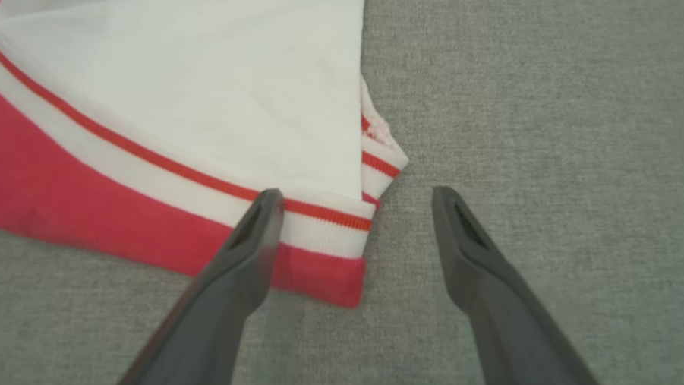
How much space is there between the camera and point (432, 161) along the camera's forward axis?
13.3 centimetres

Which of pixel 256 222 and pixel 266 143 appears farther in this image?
pixel 266 143

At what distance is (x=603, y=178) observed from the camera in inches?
5.19

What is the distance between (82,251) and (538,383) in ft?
0.44

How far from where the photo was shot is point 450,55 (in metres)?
0.15

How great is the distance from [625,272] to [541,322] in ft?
0.25

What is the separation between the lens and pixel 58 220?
0.12m

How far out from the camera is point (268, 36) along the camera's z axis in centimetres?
14.7

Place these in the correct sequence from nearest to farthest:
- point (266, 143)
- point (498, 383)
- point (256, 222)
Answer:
1. point (498, 383)
2. point (256, 222)
3. point (266, 143)

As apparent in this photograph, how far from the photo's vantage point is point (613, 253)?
123mm

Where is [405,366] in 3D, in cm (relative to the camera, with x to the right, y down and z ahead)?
(1.9, 5.1, 11.2)

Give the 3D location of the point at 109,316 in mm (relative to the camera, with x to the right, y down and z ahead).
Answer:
(-72, 38, 117)

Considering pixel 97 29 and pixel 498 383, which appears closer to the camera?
pixel 498 383

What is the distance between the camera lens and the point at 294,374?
0.368ft

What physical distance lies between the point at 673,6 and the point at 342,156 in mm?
178

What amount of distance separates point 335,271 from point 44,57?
14.0 centimetres

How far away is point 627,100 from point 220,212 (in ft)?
0.53

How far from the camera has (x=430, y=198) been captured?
12.8cm

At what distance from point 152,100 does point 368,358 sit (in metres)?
0.12

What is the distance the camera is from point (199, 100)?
0.451 ft

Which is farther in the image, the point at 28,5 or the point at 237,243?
the point at 28,5

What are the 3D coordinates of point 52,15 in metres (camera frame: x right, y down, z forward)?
(-0.120, -0.073, 0.146)

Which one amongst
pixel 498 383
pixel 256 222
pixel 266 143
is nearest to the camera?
pixel 498 383
